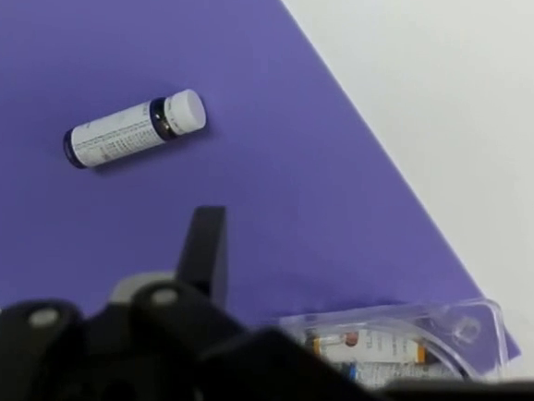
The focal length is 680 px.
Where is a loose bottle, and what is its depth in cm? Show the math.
Position in the image: (121, 134)
Endpoints: (66, 154), (203, 106)
Size in pixels = sqrt((203 - 66)**2 + (154 - 106)**2) = 145 px
Real size ~ 8.1 cm
Depth = focal length * real size / size in pixels = 680 * 8.1 / 145 = 38.0 cm
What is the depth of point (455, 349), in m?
0.35
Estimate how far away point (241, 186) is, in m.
0.38
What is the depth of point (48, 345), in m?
0.10
